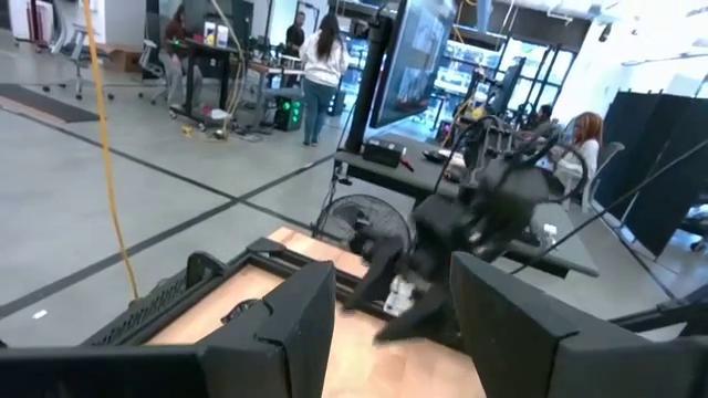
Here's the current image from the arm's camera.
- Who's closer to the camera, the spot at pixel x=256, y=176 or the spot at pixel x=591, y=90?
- The spot at pixel x=256, y=176.
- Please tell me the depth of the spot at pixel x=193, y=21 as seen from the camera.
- 4.01 m.
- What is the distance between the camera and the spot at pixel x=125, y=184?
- 2.67 m.
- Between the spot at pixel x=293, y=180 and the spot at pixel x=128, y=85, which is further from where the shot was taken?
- The spot at pixel x=128, y=85.
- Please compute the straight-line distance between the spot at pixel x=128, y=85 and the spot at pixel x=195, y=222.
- 3.93 m.
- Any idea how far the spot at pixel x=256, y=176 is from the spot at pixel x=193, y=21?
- 2.08 m.
